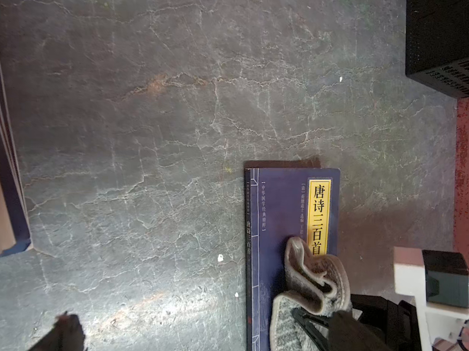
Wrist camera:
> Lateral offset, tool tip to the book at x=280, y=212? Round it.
Right by 3 in
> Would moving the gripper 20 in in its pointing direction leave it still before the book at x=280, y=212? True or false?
False
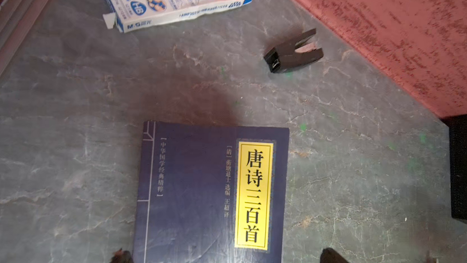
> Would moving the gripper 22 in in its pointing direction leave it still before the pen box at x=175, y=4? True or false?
False
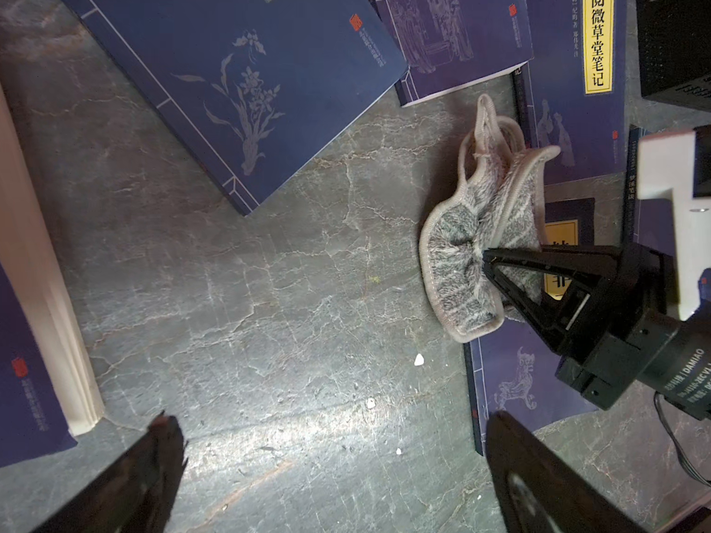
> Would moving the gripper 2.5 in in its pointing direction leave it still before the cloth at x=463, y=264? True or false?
True
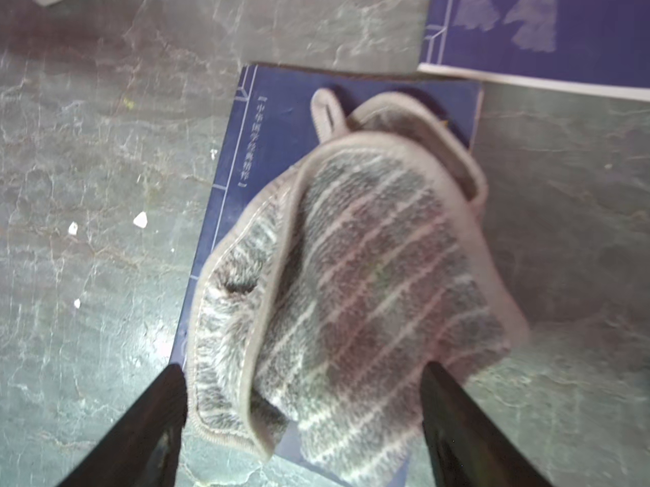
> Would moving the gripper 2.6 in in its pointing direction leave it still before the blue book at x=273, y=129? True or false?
True
